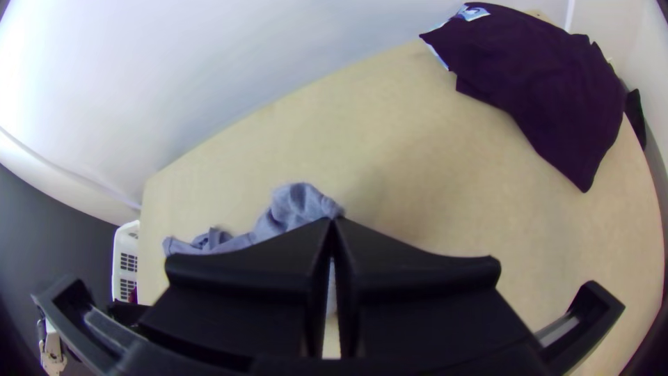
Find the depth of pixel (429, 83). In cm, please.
32.4
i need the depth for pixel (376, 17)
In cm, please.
40.8
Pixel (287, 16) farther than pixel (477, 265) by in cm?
34.5
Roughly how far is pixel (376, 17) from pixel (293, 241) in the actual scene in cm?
46.7
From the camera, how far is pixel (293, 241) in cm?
6.7
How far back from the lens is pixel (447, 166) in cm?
26.8
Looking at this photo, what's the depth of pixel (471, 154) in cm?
26.0
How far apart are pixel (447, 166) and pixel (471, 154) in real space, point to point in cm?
3.5
